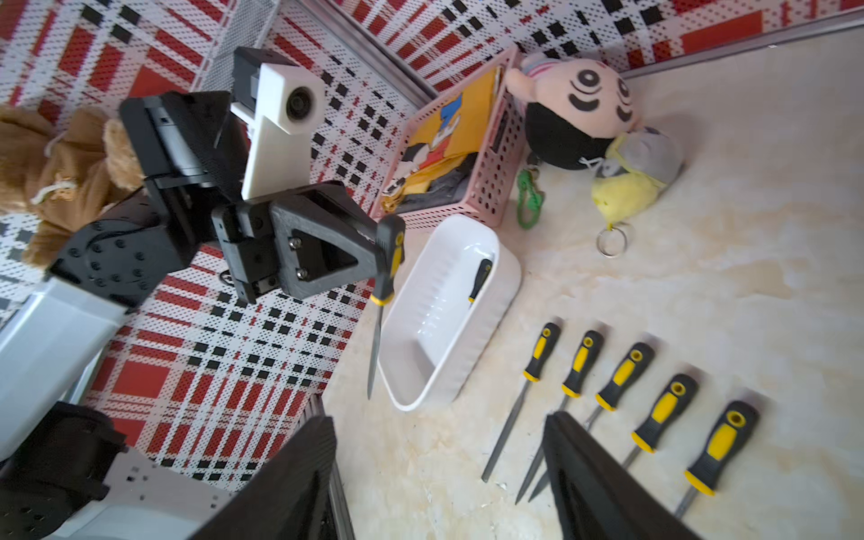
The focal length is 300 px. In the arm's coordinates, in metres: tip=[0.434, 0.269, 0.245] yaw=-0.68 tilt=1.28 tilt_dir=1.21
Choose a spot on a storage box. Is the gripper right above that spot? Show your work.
Storage box: pixel (499, 156)
Where the gripper would land: (670, 491)
Error right in the image ≈ -0.042 m
Error up in the image ≈ 0.378 m
Image right, in the arm's axes = (cos(yaw), sin(yaw)) = (cos(-0.68), sin(-0.68)) = (0.778, -0.629)
Image up, in the arm's axes = (-sin(yaw), cos(yaw)) = (0.629, 0.778)
Move = error right × image right + error up × image up = -0.042 × (0.778, -0.629) + 0.378 × (0.629, 0.778) = (0.205, 0.321) m
Target = tip + move = (0.434, 0.269) + (0.205, 0.321) = (0.639, 0.590) m
Distance to move = √(0.205² + 0.321²) = 0.381 m
Lined up (within 0.02 m)? 0.381 ≥ 0.02, so no
